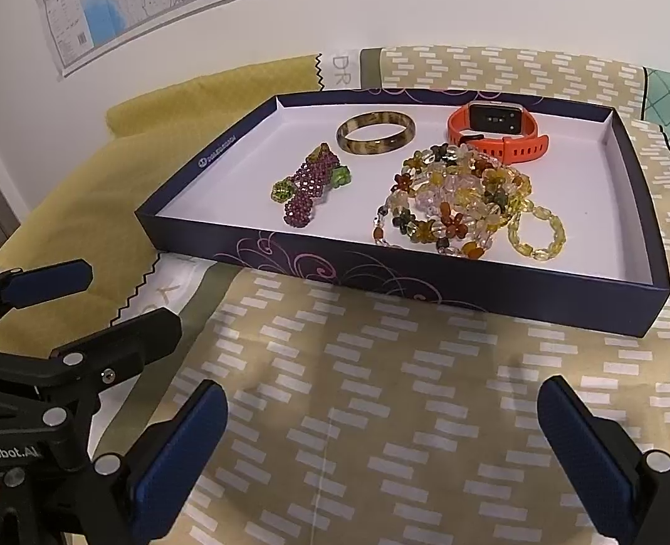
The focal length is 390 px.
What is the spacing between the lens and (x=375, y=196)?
233 millimetres

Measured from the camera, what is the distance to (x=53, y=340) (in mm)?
213

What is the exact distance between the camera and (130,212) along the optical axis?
306 mm

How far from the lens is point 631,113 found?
0.875 feet

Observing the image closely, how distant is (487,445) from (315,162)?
0.207 metres

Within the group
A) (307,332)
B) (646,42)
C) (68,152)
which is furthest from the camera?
(68,152)

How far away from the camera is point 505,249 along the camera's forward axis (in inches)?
7.00

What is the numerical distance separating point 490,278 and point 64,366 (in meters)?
0.151

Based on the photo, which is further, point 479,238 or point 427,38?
point 427,38

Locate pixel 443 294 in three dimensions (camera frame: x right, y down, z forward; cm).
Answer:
(4.6, 0.9, 15.9)

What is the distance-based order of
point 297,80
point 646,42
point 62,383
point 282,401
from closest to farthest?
point 62,383
point 282,401
point 646,42
point 297,80

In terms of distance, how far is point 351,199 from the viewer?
9.29 inches

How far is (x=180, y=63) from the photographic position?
0.464 metres

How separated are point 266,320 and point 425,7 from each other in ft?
1.105

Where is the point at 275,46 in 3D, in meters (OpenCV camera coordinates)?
(-0.078, -0.269, 0.402)

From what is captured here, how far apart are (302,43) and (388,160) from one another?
23.9 centimetres

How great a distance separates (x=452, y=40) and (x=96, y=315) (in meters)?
0.393

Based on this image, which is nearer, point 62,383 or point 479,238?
point 62,383

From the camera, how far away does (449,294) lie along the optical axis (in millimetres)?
157

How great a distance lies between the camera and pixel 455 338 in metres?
0.152

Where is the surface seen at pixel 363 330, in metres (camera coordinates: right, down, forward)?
(0.012, 0.025, 0.167)

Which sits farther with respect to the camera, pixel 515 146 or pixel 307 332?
pixel 515 146

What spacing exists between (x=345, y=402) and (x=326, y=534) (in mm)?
52
